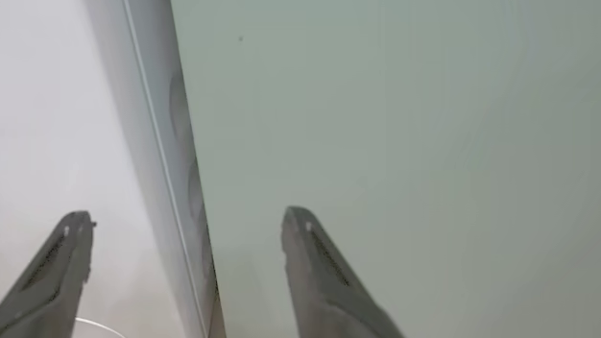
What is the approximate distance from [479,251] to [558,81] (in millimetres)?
129

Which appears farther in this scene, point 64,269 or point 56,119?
point 56,119

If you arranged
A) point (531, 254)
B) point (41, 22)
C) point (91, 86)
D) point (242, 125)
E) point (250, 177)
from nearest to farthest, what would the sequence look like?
1. point (41, 22)
2. point (91, 86)
3. point (242, 125)
4. point (250, 177)
5. point (531, 254)

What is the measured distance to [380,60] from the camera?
0.759 ft

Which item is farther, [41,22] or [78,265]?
[41,22]

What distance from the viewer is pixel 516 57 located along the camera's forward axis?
235mm

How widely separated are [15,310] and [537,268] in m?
0.346

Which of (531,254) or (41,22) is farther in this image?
(531,254)

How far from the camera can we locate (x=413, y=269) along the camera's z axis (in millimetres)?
347

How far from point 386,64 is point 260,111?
6.5 centimetres

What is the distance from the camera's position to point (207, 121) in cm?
25.1

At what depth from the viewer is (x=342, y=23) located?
21.7cm

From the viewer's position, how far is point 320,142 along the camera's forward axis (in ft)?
0.867

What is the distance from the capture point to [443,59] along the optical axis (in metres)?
0.233

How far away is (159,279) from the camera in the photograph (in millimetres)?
350

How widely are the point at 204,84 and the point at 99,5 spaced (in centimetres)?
6.5

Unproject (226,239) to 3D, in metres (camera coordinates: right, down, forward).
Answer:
(-0.051, 0.050, 0.323)

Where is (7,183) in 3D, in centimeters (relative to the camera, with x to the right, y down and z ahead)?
(-19.0, 1.2, 27.2)

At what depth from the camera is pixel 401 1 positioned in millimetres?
211

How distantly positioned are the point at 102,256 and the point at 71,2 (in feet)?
0.664

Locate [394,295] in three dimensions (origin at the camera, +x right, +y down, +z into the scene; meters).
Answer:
(0.066, 0.093, 0.369)

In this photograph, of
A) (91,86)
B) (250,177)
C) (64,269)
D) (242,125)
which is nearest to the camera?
(64,269)

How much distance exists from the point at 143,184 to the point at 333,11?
15.5 cm
